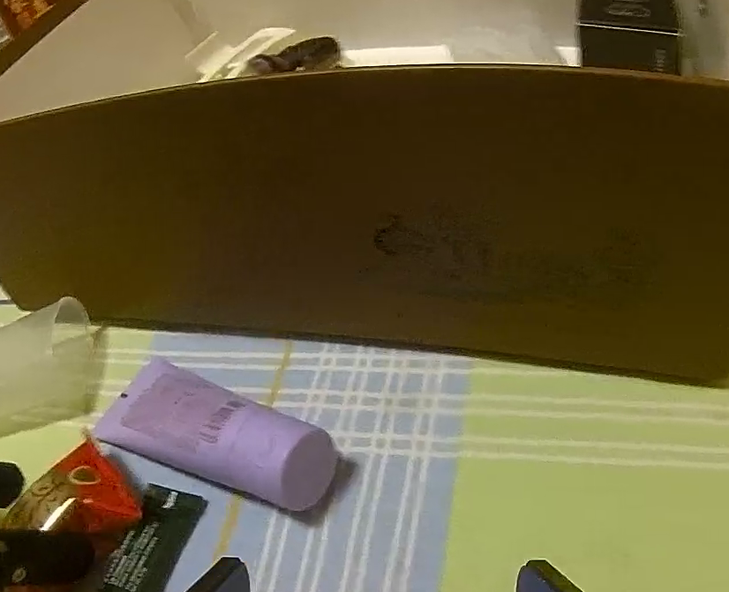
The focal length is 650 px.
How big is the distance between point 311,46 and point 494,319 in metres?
0.21

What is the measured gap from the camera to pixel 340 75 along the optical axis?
0.502ft

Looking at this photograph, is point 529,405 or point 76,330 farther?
point 76,330

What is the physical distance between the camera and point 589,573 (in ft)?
0.55

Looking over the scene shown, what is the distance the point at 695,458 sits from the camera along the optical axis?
0.18m

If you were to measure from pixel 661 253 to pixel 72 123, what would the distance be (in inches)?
6.96

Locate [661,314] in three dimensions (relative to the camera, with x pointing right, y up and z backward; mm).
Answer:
(88, -3, -181)

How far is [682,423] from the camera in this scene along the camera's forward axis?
0.630 ft

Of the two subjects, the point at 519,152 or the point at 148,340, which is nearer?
the point at 519,152

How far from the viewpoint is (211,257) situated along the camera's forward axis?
0.22 metres

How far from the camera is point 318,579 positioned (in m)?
0.18

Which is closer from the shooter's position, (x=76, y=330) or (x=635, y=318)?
(x=635, y=318)

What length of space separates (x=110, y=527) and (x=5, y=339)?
10.9cm

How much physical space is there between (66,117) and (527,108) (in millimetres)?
136

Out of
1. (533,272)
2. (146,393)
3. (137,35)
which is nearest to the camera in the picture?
(533,272)

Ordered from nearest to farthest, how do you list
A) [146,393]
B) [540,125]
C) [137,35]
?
[540,125] → [146,393] → [137,35]

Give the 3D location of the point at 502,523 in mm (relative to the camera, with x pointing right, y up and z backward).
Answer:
(41, -67, -185)

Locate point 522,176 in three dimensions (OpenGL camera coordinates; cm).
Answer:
(3.9, 3.1, -16.1)

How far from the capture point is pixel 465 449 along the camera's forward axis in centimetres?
20.4

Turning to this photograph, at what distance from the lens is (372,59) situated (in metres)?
0.39

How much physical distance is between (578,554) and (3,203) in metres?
0.24

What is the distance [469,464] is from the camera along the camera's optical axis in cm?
20.0

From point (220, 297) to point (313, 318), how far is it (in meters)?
0.04
